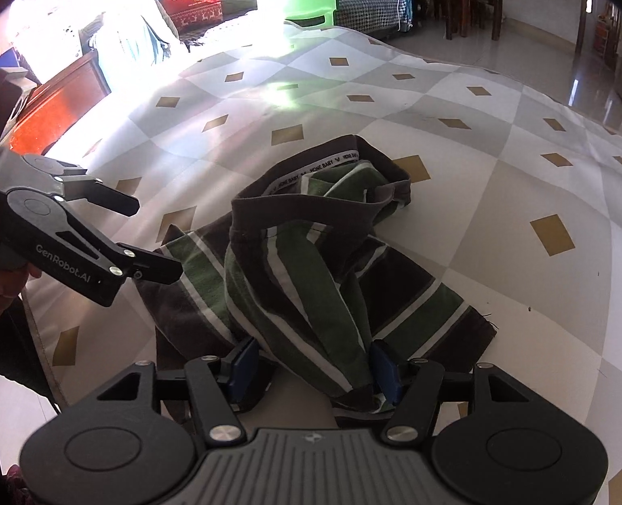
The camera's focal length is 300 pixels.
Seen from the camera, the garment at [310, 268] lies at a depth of 0.130 m.
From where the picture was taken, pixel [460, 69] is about 0.563 m away.
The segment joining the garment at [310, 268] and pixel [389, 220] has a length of 0.160 m.
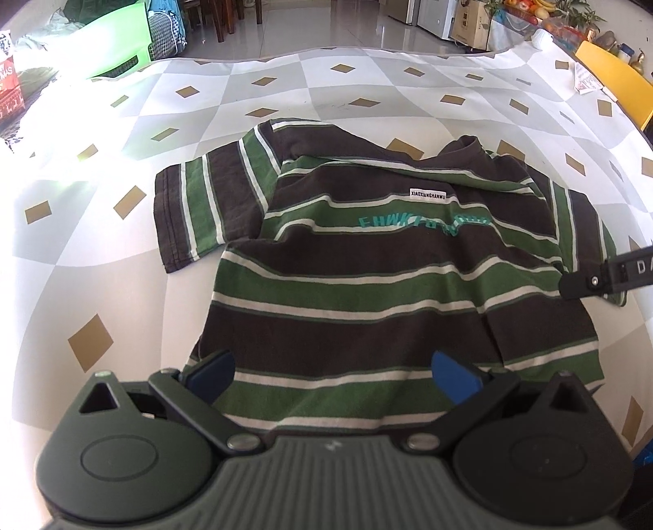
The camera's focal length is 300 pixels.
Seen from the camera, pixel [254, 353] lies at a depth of 0.205 m.
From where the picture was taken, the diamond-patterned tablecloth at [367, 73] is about 0.531 m away.
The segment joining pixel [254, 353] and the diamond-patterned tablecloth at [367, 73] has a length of 0.602 m.
